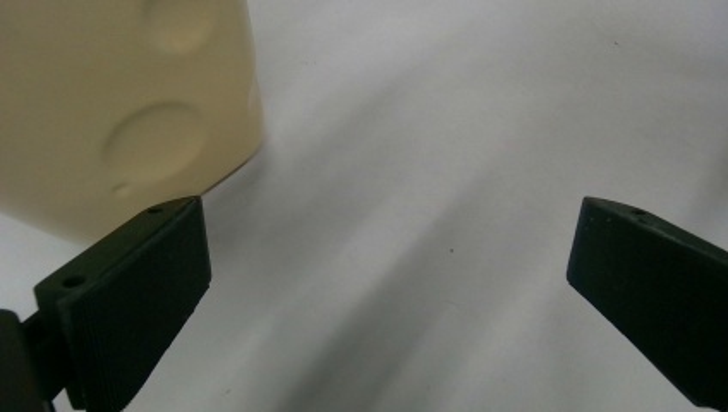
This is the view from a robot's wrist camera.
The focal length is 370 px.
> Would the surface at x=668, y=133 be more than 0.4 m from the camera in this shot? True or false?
false
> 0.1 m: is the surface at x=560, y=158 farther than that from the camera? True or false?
true
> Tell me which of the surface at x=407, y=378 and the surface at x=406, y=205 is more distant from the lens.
The surface at x=406, y=205 is farther.
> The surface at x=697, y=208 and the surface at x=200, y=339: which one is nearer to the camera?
The surface at x=200, y=339.
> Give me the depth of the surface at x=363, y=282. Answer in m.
Its depth is about 0.142 m.
